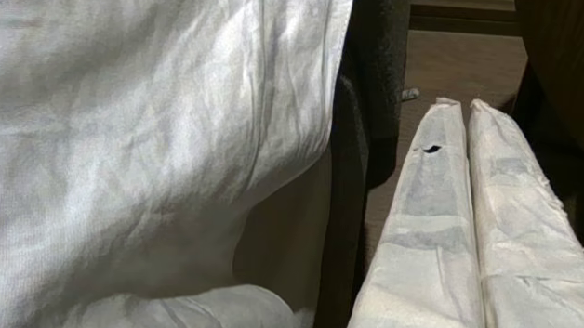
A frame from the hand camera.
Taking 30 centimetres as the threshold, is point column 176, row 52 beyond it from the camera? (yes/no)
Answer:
No
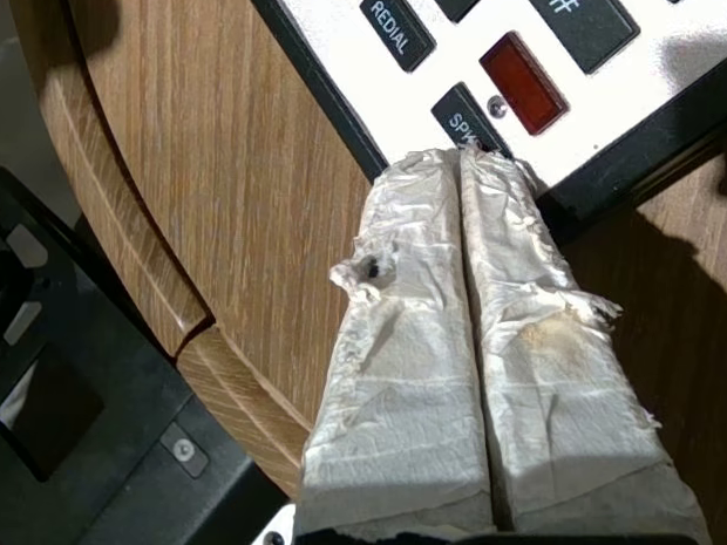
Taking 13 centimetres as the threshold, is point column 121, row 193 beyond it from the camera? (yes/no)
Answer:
Yes
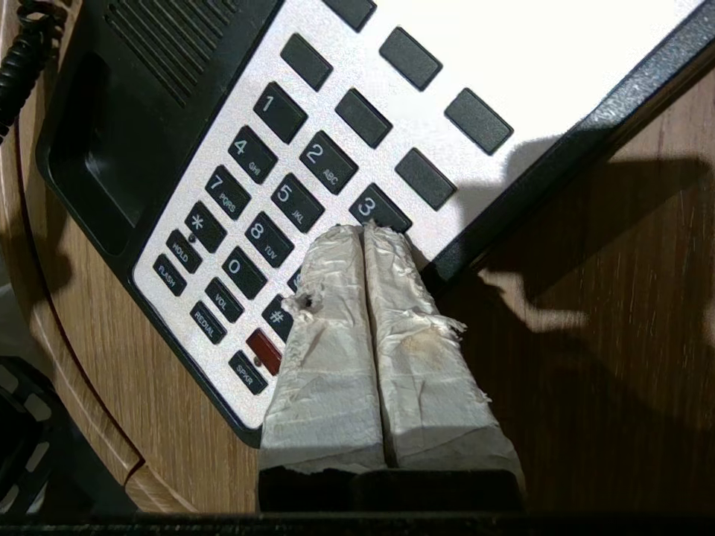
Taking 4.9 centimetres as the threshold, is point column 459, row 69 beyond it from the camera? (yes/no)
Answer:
Yes
